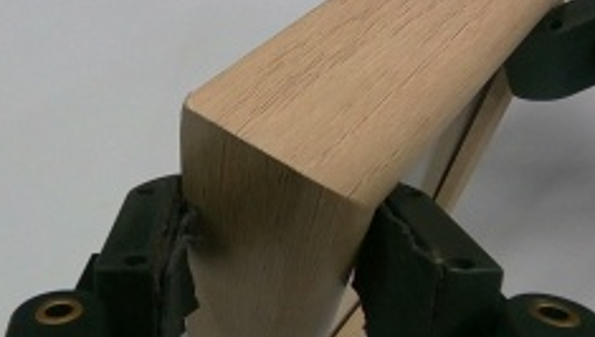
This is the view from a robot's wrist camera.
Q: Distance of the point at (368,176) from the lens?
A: 8.0 cm, roughly.
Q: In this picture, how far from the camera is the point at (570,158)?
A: 27.5 cm, roughly.
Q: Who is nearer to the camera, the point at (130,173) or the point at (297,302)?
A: The point at (297,302).
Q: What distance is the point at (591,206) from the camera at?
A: 25.5 cm.
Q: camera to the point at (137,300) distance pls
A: The depth is 7.0 cm.
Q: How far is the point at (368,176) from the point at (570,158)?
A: ~22.7 cm
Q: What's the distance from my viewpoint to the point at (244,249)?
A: The point at (244,249) sits about 9.0 cm away.
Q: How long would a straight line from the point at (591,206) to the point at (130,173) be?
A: Best guess: 19.9 cm.
